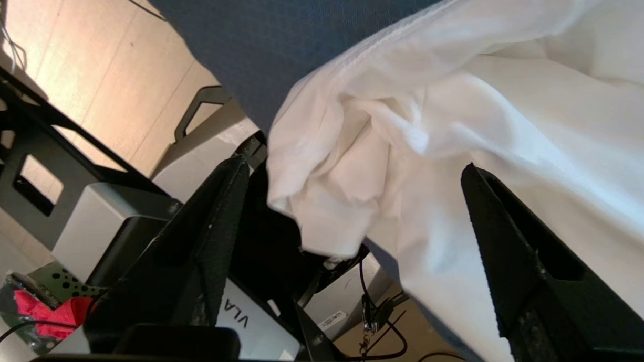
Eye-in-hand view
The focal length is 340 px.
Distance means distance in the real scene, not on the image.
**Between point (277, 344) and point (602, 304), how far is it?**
34.8 cm

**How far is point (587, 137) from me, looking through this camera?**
16.2 cm

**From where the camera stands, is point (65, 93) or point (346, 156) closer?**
Point (346, 156)

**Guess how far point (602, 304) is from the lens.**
6.9 cm

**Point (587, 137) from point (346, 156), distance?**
12.1 cm

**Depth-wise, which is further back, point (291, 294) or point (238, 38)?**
Point (291, 294)

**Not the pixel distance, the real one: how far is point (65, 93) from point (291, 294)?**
116.0 cm

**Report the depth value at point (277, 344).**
36.3 cm

